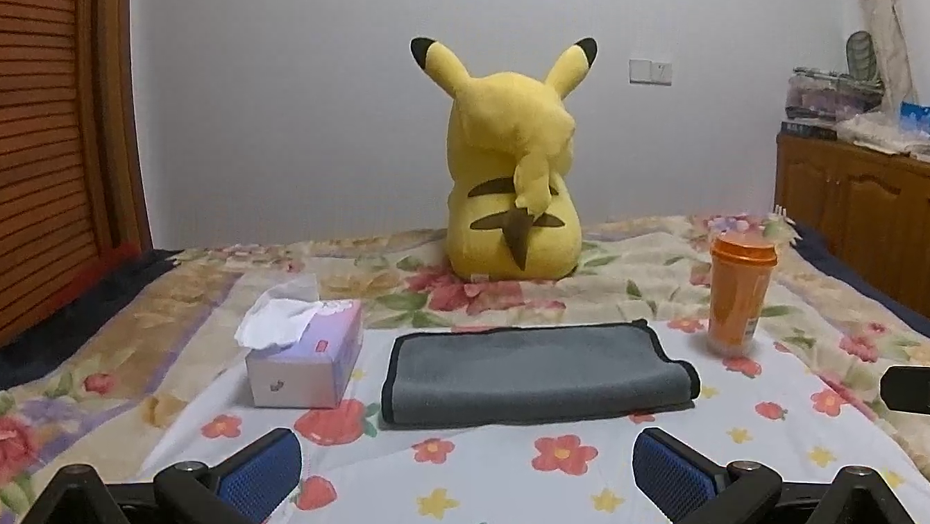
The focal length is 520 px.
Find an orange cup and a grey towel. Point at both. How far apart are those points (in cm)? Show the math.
Orange cup: pixel (745, 260), depth ≈ 50.6 cm
Grey towel: pixel (568, 373), depth ≈ 50.7 cm
Offset in the image plane ≈ 23.4 cm
Depth offset = 50.7 - 50.6 = 0.1 cm
Distance = sqrt(offset in the image plane^2 + depth offset^2) = sqrt(23.4^2 + 0.1^2) = 23.4 cm
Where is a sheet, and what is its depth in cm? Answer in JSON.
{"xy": [101, 411], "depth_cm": 45.9}
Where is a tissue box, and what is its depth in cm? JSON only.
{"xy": [305, 373], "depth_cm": 46.9}
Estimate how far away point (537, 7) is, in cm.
158.3
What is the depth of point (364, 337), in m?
0.638
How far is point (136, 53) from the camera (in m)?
1.509
